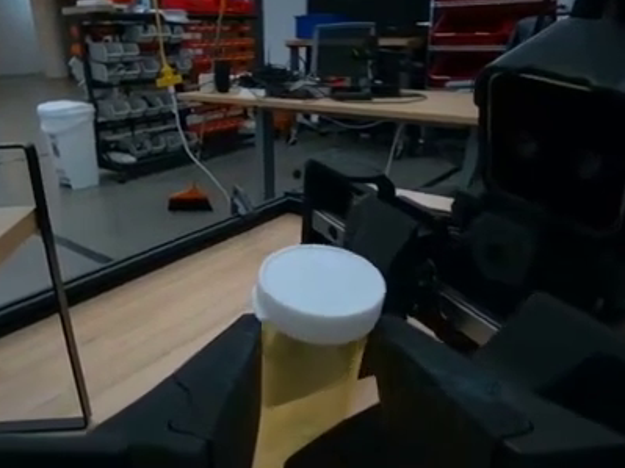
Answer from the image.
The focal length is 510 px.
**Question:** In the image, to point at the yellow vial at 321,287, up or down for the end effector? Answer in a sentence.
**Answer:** It's up.

